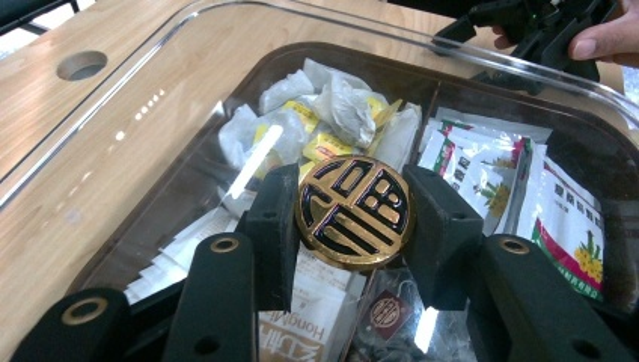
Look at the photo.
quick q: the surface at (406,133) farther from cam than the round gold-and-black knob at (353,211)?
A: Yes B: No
A

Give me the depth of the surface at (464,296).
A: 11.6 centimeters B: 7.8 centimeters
B

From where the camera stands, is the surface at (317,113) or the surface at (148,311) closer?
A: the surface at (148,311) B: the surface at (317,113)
A

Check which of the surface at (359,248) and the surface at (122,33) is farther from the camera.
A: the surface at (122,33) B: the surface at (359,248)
A

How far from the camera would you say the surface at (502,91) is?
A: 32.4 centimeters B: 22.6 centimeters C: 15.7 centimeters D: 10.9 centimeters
B

